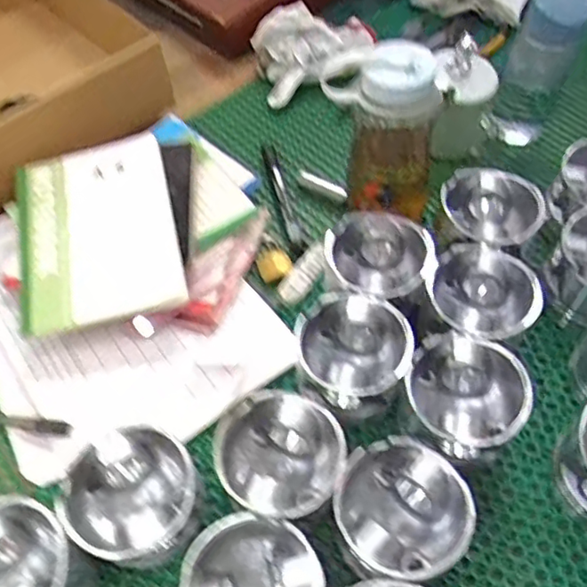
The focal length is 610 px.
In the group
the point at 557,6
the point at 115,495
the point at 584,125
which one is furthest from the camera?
the point at 584,125

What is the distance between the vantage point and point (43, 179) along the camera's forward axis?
0.59m

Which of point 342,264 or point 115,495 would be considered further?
point 342,264

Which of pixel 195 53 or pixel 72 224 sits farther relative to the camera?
pixel 195 53

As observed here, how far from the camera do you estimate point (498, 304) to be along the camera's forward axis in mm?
518

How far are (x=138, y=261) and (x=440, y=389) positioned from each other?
0.910 ft

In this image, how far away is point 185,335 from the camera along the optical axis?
1.774 ft

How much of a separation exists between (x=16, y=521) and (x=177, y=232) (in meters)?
0.27

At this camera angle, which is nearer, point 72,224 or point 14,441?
point 14,441

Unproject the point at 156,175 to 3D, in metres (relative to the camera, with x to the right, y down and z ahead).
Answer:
(-0.131, -0.113, 0.585)

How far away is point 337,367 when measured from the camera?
1.533 ft

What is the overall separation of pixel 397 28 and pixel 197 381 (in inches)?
20.87

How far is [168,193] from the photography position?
57.4 centimetres

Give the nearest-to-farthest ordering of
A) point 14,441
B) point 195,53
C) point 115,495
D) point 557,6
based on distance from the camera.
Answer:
1. point 115,495
2. point 14,441
3. point 557,6
4. point 195,53

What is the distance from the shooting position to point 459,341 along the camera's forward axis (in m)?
0.47

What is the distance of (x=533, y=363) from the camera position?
1.750ft

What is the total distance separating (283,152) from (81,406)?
33.8 centimetres

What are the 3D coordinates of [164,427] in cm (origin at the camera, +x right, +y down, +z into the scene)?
(-10.6, 11.0, 50.3)

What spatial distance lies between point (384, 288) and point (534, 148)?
0.997 ft

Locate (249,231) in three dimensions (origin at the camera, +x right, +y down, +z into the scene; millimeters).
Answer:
(-43, -60, 597)

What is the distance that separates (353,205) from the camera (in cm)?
59.0

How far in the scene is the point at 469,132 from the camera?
62.2cm

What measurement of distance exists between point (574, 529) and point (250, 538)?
0.24 meters
